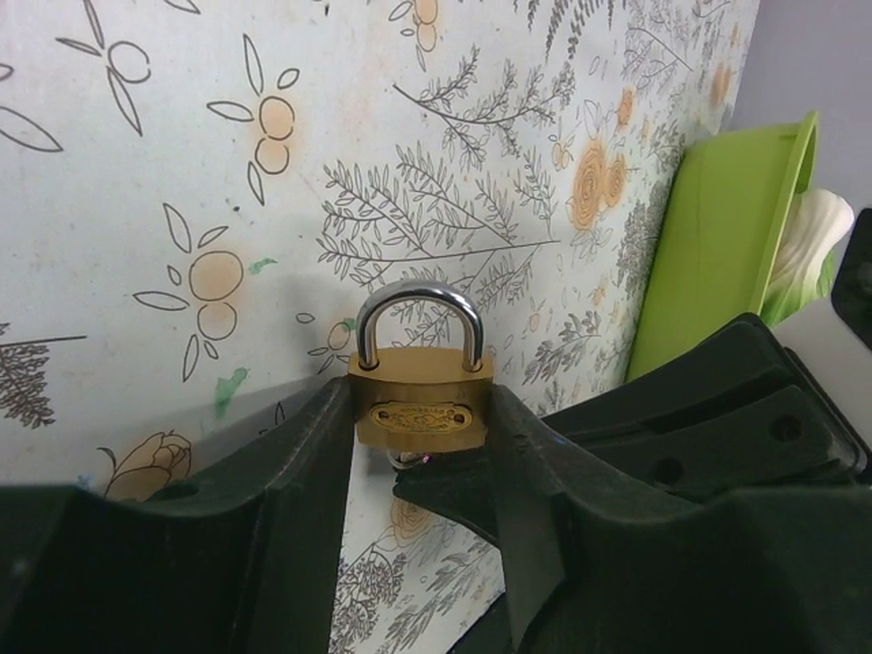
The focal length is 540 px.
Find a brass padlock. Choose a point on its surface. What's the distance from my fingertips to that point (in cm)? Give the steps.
Where the fingertips would meet: at (420, 396), depth ≈ 14.9 cm
Brass padlock: at (423, 398), depth ≈ 13.3 cm
Forward = object depth - fingertip depth = 13.3 - 14.9 = -1.6 cm
Right of the fingertips ≈ 0.1 cm
Down from the fingertips ≈ -0.1 cm
Straight-line distance = sqrt(forward^2 + right^2 + down^2) = sqrt((-1.6)^2 + 0.1^2 + (-0.1)^2) = 1.6 cm
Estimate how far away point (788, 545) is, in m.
0.03
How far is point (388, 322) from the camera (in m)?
0.17
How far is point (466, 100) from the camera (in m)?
0.17
